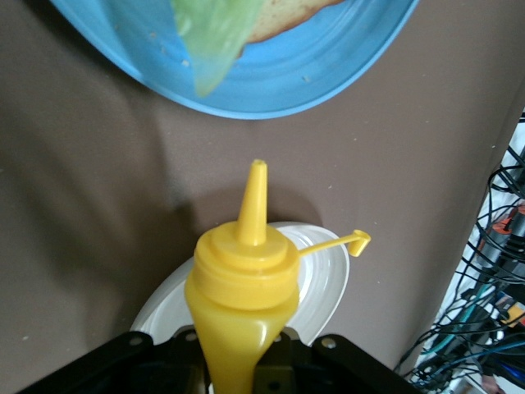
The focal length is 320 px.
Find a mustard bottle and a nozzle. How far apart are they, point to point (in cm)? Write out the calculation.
Mustard bottle: pixel (241, 290), depth ≈ 9.8 cm
Nozzle: pixel (250, 233), depth ≈ 10.6 cm
Gap in the image plane ≈ 1.7 cm
Depth gap = 10.6 - 9.8 = 0.8 cm
Distance = √(gap in the image plane² + depth gap²) = √(1.7² + 0.8²) = 1.9 cm
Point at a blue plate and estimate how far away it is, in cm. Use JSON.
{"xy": [283, 75], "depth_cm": 17.1}
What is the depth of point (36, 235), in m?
0.156
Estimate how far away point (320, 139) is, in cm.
22.8
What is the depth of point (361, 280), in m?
0.381
